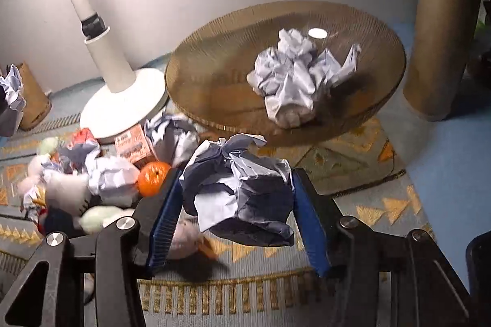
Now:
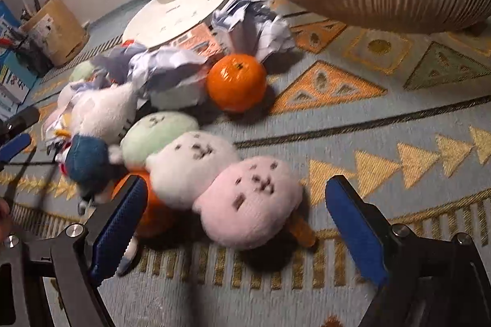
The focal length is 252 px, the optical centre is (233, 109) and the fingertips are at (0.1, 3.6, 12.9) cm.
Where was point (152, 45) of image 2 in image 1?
[102, 136]
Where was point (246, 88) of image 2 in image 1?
[161, 188]
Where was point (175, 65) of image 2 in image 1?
[117, 169]
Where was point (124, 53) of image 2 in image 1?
[83, 147]
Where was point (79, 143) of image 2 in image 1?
[52, 212]
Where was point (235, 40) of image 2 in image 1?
[157, 152]
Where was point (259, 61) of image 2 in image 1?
[174, 165]
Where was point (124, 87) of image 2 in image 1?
[82, 177]
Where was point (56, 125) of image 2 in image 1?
[32, 194]
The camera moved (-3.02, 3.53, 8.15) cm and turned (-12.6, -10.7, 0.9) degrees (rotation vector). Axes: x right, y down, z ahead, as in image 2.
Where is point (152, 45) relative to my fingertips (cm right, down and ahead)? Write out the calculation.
In image 1: (102, 136)
Lens distortion: too large to triangulate
Depth by eye ≈ 25.4 cm
Right of the camera ≈ -8.7 cm
Down from the camera ≈ -6.9 cm
Offset = (right, down, depth) - fingertips = (-8.7, -6.9, 25.4) - (0.1, 3.6, 12.9) = (-8.8, -10.5, 12.5) cm
Between the fingers? no
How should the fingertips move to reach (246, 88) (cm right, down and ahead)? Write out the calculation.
In image 1: (161, 188)
Lens distortion: too large to triangulate
Depth by eye ≈ 15.5 cm
Right of the camera = (x - centre x) * depth / focal length = (246 - 233) * 15.5 / 252 = 0.8 cm
Down from the camera = (y - centre y) * depth / focal length = (88 - 109) * 15.5 / 252 = -1.3 cm
Offset = (right, down, depth) - fingertips = (0.8, -1.3, 15.5) - (0.1, 3.6, 12.9) = (0.7, -4.9, 2.6) cm
Between the fingers? no
